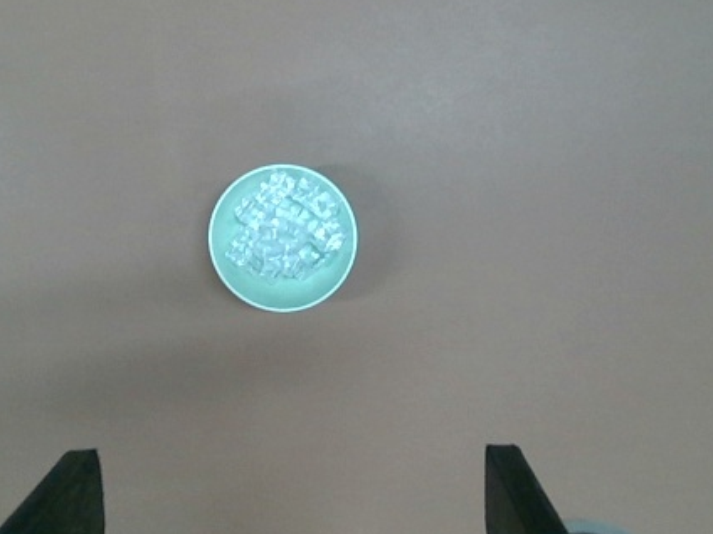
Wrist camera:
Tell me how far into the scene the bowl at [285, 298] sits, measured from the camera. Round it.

I'd say 24 in.

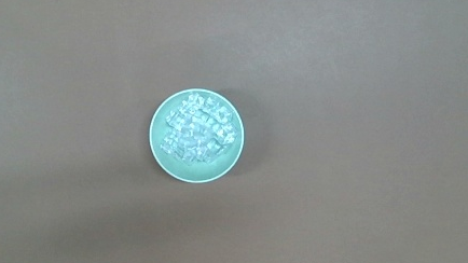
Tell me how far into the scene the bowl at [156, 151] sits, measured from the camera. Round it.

I'd say 24 in.

